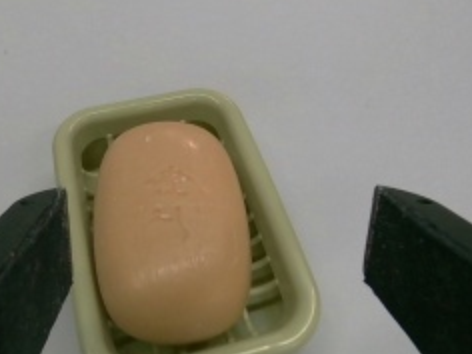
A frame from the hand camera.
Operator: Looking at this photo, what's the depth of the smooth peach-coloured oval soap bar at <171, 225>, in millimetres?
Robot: Around 150 millimetres.
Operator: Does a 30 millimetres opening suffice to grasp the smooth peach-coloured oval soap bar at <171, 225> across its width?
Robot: No.
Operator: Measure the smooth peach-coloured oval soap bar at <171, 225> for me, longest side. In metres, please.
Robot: Around 0.083 metres.
